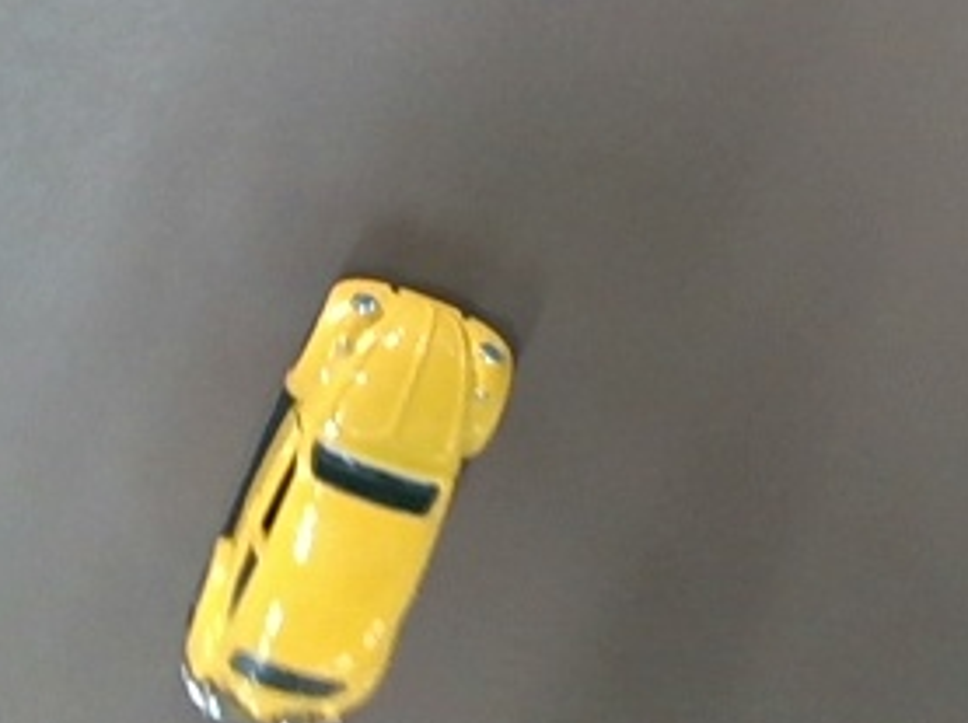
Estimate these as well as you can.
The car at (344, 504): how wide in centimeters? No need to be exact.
5 cm.
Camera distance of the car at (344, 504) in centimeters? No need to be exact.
30 cm.
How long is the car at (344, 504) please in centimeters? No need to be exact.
11 cm.
